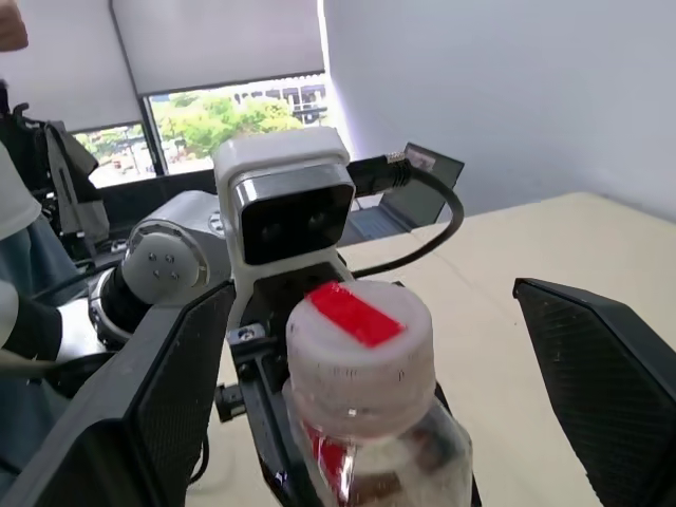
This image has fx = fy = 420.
How far into the scene is the spot at pixel (529, 292), counting from the camera? Roughly is fine.
=> about 0.10 m
How far does the camera sit from the spot at pixel (548, 333)? Roughly is fine.
=> about 0.09 m
For the spot at pixel (350, 393) and the spot at pixel (257, 434), whose distance to the camera is larger?
=> the spot at pixel (257, 434)
